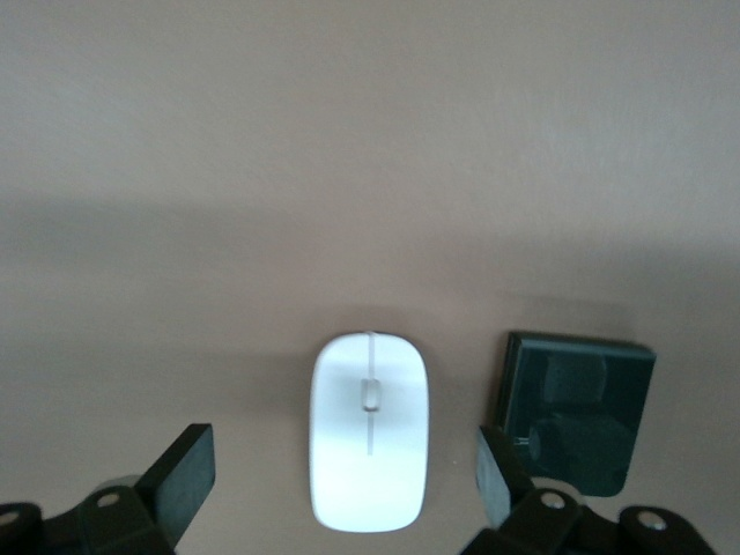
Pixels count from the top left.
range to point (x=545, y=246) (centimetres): 22.0
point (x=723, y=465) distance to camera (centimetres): 24.5
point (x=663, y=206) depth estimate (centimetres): 21.8
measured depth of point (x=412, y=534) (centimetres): 24.8
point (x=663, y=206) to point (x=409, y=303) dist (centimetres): 13.3
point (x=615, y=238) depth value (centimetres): 22.0
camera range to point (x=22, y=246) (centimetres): 21.2
